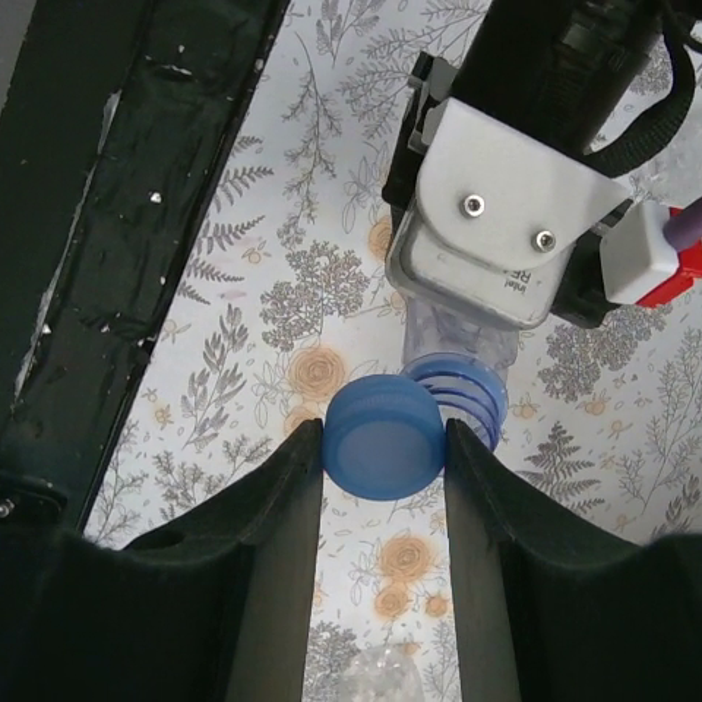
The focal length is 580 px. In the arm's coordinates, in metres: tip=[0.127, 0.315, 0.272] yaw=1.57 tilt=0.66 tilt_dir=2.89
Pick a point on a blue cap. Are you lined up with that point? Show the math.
Blue cap: pixel (385, 432)
Going straight down, the gripper lands at: (385, 431)
Error right in the image: about -0.003 m
Error up in the image: about 0.005 m
Image right, in the arm's axes = (cos(yaw), sin(yaw)) = (cos(1.57), sin(1.57)) = (0.001, 1.000)
Image up, in the arm's axes = (-sin(yaw), cos(yaw)) = (-1.000, 0.001)
Move = error right * image right + error up * image up = -0.003 * (0.001, 1.000) + 0.005 * (-1.000, 0.001) = (-0.005, -0.003) m
Goal = tip + move = (0.127, 0.315) + (-0.005, -0.003) = (0.122, 0.312) m
Distance to move = sqrt((-0.005)^2 + (-0.003)^2) = 0.006 m
Lined up (within 0.02 m)? 0.006 < 0.02, so yes
